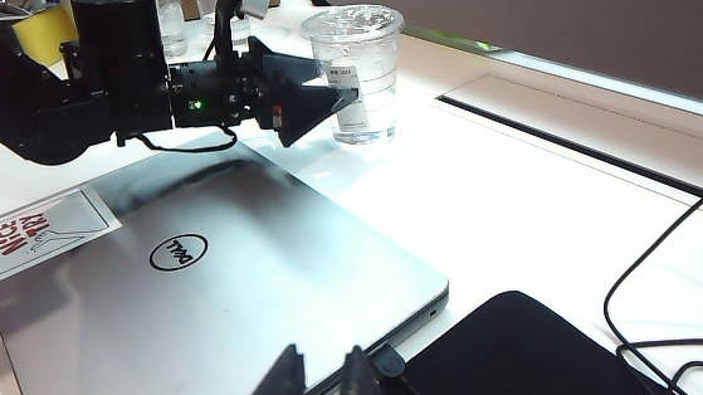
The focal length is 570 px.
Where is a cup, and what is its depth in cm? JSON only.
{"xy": [354, 37], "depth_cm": 50.2}
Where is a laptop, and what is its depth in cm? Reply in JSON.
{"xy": [143, 332], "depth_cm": 34.6}
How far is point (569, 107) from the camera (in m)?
0.608
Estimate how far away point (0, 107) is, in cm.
38.9
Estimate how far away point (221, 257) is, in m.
0.403
